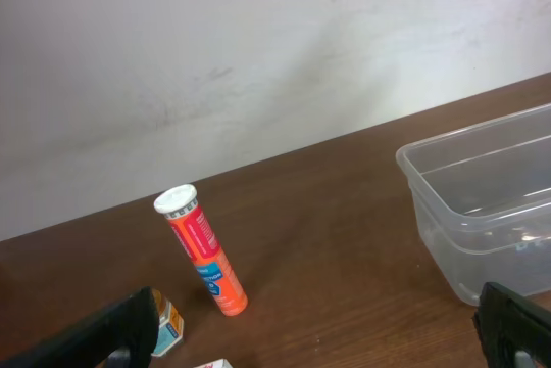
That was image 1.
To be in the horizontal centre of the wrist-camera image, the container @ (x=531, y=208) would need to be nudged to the left.
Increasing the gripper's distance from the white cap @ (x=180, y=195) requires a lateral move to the right.
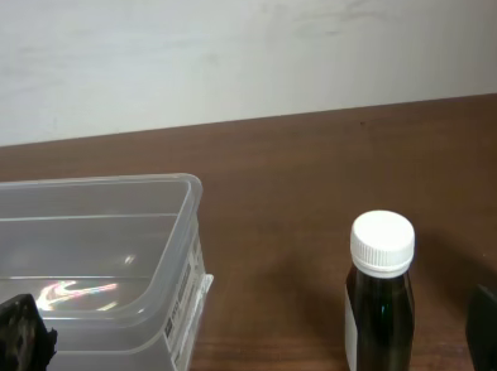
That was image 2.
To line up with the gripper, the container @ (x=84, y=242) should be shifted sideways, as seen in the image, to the right.
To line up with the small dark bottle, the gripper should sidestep right.
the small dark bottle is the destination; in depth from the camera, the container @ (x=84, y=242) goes closer
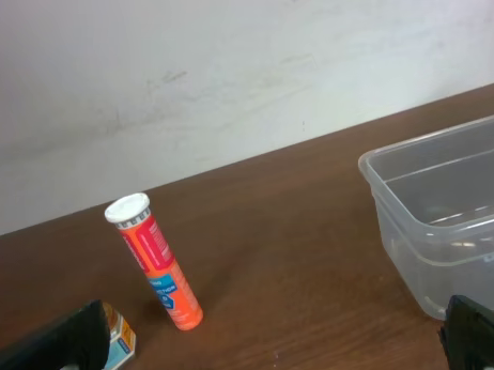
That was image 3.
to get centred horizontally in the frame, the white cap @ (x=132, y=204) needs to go right.
